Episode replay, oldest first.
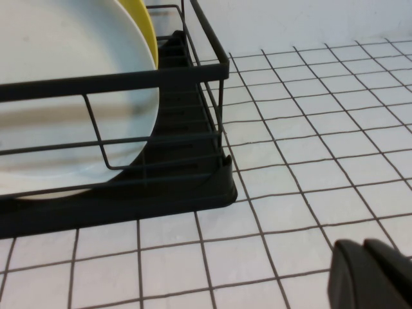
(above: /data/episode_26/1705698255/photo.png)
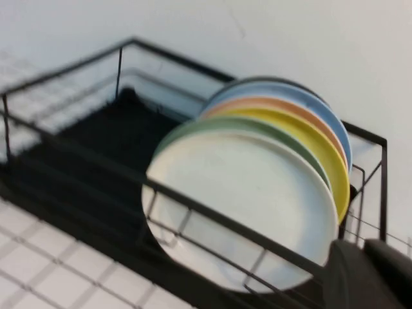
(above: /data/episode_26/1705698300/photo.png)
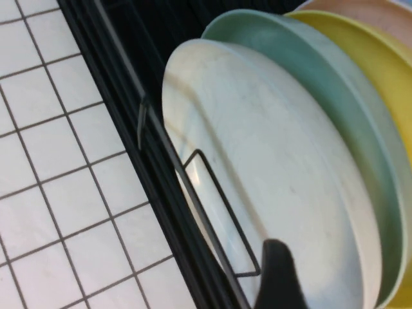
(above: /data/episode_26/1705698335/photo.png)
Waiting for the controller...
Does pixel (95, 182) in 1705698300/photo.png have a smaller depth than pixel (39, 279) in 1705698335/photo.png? nope
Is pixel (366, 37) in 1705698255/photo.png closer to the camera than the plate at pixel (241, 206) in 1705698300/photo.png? nope
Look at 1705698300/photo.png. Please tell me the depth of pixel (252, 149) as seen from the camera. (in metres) approximately 0.375 m
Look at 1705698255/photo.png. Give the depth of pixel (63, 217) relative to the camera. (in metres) approximately 0.345 m
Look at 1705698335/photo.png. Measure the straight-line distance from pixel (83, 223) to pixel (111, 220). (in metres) approximately 0.026 m
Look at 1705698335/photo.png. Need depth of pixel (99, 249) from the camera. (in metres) approximately 0.358 m
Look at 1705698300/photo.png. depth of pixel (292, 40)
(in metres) approximately 0.527 m
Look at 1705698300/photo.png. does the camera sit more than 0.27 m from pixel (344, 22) yep
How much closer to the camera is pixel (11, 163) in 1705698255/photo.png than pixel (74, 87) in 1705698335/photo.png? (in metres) 0.053 m
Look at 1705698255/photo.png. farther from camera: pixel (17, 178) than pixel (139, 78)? yep
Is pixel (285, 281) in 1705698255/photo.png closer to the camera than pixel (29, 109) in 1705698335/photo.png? yep
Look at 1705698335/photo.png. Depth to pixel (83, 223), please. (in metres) approximately 0.366 m
